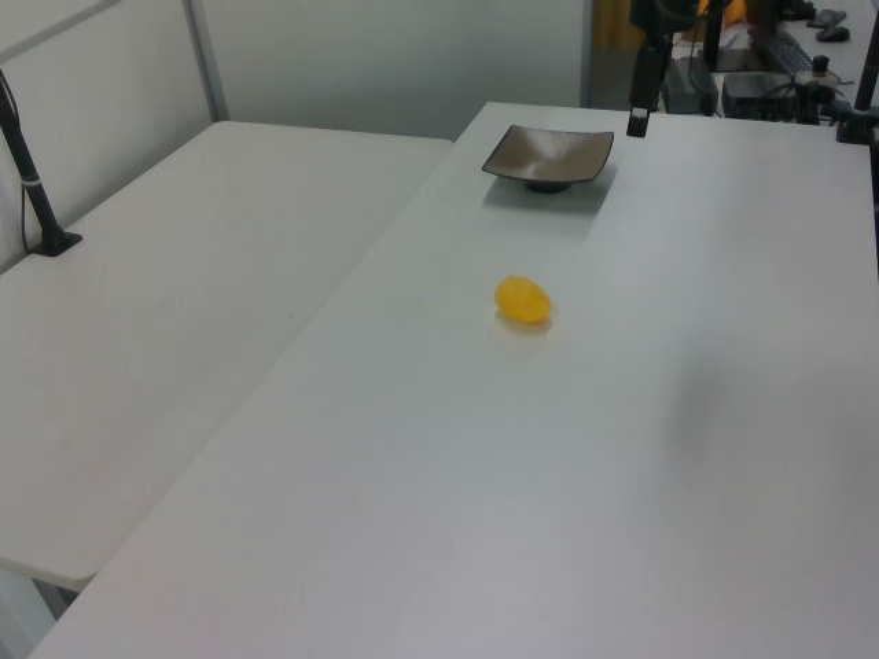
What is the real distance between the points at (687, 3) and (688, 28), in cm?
2.8
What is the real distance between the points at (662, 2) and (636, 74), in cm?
7.9
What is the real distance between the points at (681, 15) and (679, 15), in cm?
0.3
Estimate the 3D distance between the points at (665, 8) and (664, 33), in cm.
2.6
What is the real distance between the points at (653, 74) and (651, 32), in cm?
5.0
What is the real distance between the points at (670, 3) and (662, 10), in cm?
1.1
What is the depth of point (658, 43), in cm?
92.0
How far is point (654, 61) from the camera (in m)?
0.902
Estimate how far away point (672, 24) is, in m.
0.909
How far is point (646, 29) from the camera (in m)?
0.919
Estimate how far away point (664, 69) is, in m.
0.939
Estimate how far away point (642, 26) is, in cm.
92.1
